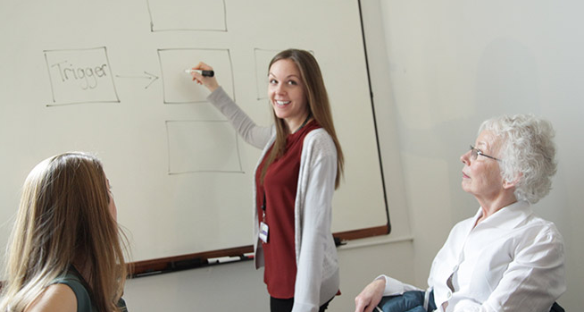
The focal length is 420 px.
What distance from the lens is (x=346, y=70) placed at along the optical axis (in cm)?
234

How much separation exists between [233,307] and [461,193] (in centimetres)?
124

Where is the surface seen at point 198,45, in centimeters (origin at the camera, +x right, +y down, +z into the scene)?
(-43, -52, 198)

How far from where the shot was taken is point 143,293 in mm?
1815

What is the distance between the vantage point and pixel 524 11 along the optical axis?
5.52 feet

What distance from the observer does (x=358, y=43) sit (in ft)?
7.84

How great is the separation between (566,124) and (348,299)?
131 cm

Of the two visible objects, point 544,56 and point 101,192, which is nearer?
point 101,192

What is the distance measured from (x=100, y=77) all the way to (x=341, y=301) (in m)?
1.60

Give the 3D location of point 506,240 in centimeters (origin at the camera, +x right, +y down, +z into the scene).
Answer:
(58, 23, 115)

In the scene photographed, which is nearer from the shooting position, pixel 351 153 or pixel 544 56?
pixel 544 56

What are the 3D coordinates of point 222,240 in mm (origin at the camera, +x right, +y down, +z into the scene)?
(-319, 391, 1956)

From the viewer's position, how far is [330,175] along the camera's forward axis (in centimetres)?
146

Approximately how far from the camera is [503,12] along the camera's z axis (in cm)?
179

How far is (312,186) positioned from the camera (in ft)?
4.70

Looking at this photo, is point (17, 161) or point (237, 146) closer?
point (17, 161)

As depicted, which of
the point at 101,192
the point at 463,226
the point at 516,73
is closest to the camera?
the point at 101,192

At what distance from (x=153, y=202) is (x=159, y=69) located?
589mm

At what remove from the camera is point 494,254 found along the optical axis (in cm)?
115

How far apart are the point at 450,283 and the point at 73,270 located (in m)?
1.04

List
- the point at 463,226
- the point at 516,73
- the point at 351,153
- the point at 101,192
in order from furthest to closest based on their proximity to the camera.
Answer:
the point at 351,153, the point at 516,73, the point at 463,226, the point at 101,192

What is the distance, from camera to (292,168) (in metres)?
1.52

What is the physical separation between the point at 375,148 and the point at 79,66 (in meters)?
1.52
